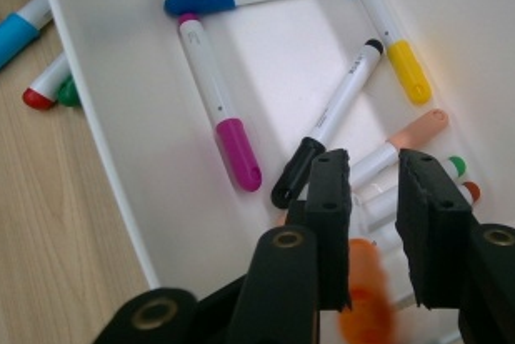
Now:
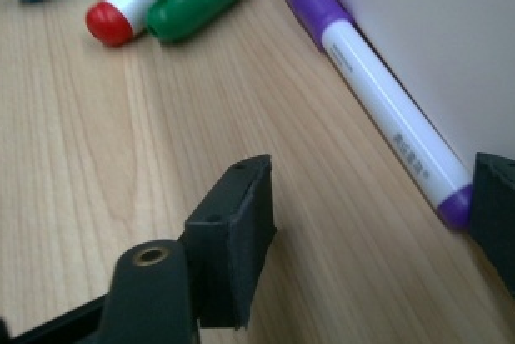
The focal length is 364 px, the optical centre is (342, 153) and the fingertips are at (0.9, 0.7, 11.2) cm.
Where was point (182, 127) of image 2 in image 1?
[85, 163]
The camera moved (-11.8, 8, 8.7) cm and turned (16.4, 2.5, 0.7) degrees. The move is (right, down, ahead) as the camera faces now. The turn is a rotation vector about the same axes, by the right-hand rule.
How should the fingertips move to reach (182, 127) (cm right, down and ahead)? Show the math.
Same point in image 1: (85, 163)
Lens distortion: small
With the camera's turn undone = (85, 163) rotated by (-16.4, -2.5, -0.7) degrees = (46, 277)
Disparity in y = 277 - 127 = 150 px
Pixels from centre = 277 - 153 = 124 px
Depth = (focal length * move down - pixels from centre * move ahead) / disparity = (364 * 8 - 124 * 8.7) / 150 = (2912 - 1078.8) / 150 = 1833.2 / 150 = 12.2 cm
Right of the camera = (x - centre x) * depth / focal length = (182 - 342) * 12.2 / 364 = -5.4 cm
Down from the camera = (y - centre y) * depth / focal length = (127 - 153) * 12.2 / 364 = -0.9 cm
From the fingertips = (right, down, depth) - fingertips = (-5.4, -0.9, 12.2) - (0.9, 0.7, 11.2) = (-6.3, -1.6, 1.0) cm
Between the fingers? no
